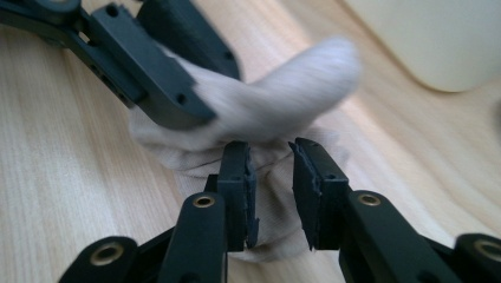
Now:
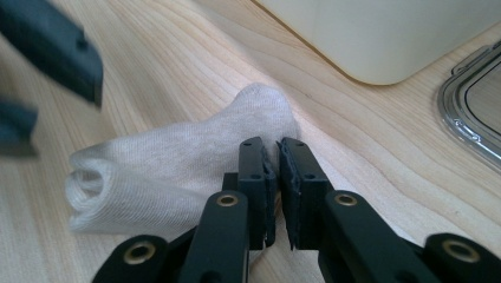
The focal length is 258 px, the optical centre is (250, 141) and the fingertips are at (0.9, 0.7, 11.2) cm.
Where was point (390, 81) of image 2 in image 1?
[456, 89]
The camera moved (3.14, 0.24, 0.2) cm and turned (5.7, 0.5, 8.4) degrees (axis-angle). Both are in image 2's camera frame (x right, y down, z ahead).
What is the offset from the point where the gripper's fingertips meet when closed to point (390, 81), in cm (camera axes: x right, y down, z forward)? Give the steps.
In image 1: (456, 89)
Lens distortion: small
With the camera's turn undone = (456, 89) rotated by (-5.7, -0.5, -8.4) degrees = (441, 87)
Parallax in x = 441 - 390 = 51 px
Pixels from centre = 441 - 250 = 191 px
Depth = (focal length * move right - pixels from centre * move ahead) / parallax = (258 * 3.14 - 191 * 0.2) / 51 = (810.12 - 38.2) / 51 = 771.92 / 51 = 15.1 cm
Right of the camera = (x - centre x) * depth / focal length = (390 - 250) * 15.1 / 258 = 8.2 cm
Down from the camera = (y - centre y) * depth / focal length = (81 - 141) * 15.1 / 258 = -3.5 cm
From the fingertips = (right, down, depth) - fingertips = (8.2, -3.5, 15.1) - (0.9, 0.7, 11.2) = (7.3, -4.2, 3.9) cm
Between the fingers? no
